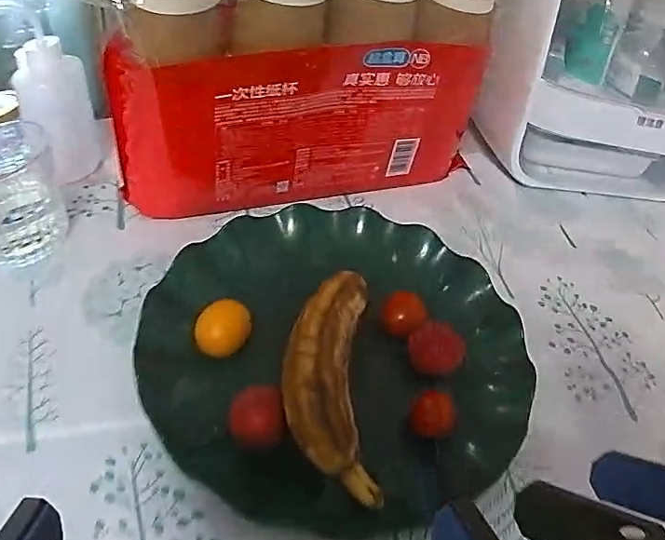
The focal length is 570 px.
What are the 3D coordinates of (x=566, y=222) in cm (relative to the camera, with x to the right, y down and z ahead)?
(21.4, -4.8, 49.2)

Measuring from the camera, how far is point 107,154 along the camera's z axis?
0.494 metres

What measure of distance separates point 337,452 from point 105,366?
0.159 meters

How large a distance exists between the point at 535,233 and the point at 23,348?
1.343ft

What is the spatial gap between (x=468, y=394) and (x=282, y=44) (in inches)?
9.62

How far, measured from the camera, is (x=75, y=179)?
1.505 feet

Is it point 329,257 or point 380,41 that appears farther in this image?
point 329,257

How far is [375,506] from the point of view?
27.2 cm

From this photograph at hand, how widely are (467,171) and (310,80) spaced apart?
0.214 meters

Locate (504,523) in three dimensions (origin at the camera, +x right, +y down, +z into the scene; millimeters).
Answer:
(101, 137, 290)

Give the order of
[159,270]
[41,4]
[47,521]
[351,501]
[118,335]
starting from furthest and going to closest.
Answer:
[41,4] → [159,270] → [118,335] → [351,501] → [47,521]

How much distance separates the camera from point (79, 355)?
33.5 cm

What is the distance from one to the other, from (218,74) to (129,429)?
222mm

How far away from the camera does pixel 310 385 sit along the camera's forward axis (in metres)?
0.283

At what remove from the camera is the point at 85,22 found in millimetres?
497

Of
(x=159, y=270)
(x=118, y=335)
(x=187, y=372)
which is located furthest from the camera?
(x=159, y=270)

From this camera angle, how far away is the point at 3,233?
1.225ft

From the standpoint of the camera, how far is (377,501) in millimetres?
273

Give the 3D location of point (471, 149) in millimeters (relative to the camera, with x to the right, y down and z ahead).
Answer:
(140, -122, 553)

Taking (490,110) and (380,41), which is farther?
(490,110)

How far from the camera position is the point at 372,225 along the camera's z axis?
0.414 m

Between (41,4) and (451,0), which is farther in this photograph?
(41,4)

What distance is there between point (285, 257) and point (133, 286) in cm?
10.8
